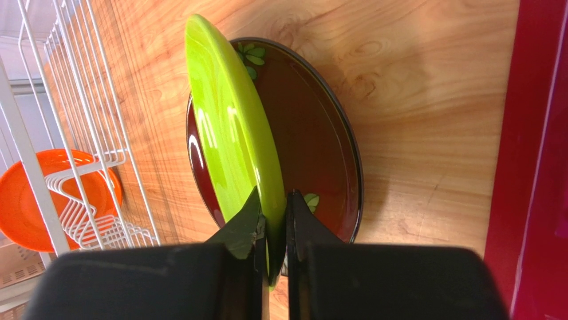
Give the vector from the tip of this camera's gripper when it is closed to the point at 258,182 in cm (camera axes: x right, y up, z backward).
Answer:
(-0.8, 0.8, 4.3)

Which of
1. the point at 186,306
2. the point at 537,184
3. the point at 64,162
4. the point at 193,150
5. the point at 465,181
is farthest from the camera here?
the point at 64,162

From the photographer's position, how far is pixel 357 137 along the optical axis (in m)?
0.154

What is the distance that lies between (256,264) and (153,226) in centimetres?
36.8

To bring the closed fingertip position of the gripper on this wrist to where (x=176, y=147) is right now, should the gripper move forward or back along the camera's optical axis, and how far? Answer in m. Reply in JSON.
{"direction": "forward", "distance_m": 0.148}

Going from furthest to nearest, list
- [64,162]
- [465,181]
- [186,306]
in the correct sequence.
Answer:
[64,162] → [465,181] → [186,306]

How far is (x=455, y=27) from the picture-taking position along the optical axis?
0.369ft

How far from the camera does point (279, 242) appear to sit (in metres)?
0.110

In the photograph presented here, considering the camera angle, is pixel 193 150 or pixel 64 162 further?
pixel 64 162

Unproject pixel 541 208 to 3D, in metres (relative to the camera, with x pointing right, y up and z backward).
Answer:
(0.092, -0.017, -0.100)

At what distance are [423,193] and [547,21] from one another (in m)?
0.079

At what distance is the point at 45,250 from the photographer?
1.332ft

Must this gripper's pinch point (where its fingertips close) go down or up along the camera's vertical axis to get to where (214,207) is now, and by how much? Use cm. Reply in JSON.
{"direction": "down", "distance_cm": 2.1}

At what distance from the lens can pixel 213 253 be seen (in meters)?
0.040

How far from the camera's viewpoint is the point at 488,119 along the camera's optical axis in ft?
0.371

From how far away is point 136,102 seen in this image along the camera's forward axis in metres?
0.336

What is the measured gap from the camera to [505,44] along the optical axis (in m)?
0.104

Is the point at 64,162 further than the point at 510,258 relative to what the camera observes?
Yes

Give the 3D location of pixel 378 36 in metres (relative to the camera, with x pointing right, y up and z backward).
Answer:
(0.046, 0.057, -0.133)

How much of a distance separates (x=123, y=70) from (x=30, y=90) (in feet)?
1.891

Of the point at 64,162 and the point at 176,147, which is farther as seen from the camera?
the point at 64,162

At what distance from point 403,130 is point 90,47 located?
1.417ft

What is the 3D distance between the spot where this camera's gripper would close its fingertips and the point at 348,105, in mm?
59

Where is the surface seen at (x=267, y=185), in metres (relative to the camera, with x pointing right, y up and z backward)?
(-0.005, -0.010, -0.106)

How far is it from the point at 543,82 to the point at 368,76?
0.066 m

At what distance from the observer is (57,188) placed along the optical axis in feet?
1.209

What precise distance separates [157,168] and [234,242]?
0.978 ft
